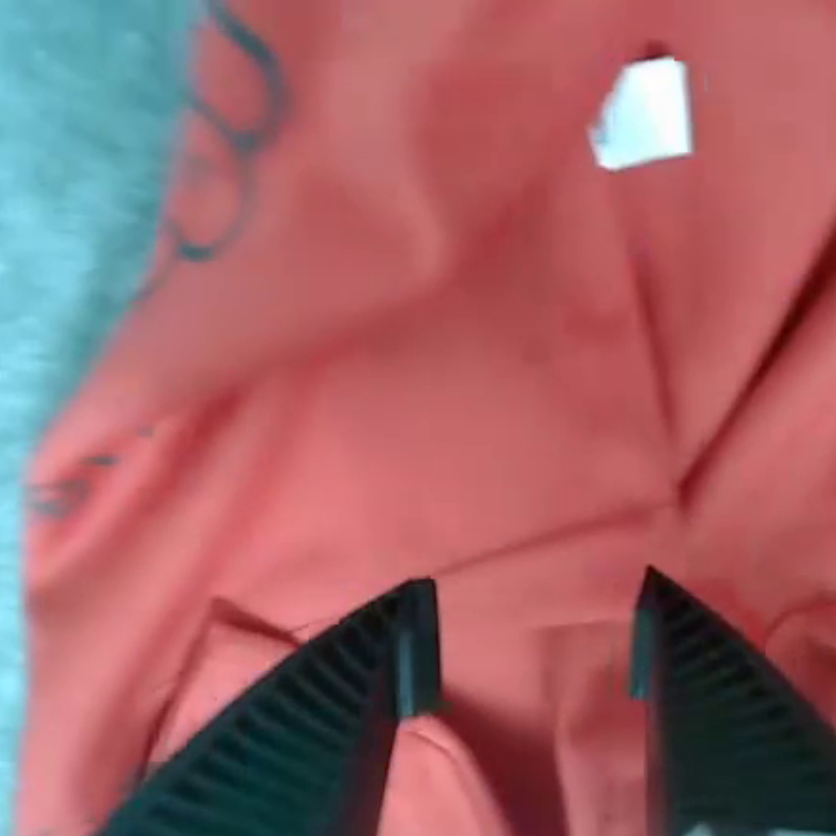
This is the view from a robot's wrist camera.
If the wrinkled red shirt at (452, 379) were picked up and set down at the tag, it would have traveled across the image to the right.
Vertical direction in the photo, the wrinkled red shirt at (452, 379) to the tag: up.
